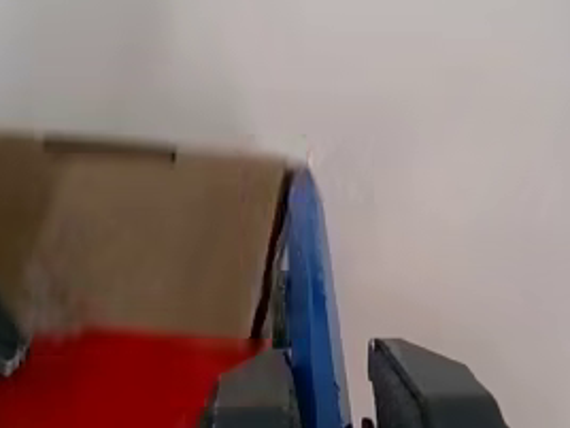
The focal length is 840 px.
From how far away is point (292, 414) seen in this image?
0.07 m

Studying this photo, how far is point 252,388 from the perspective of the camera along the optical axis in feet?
0.26

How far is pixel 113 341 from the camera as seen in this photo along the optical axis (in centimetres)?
18.5

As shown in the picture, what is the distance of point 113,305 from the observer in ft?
0.62

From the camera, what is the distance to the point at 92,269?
0.646ft

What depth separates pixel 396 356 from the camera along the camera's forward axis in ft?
0.29
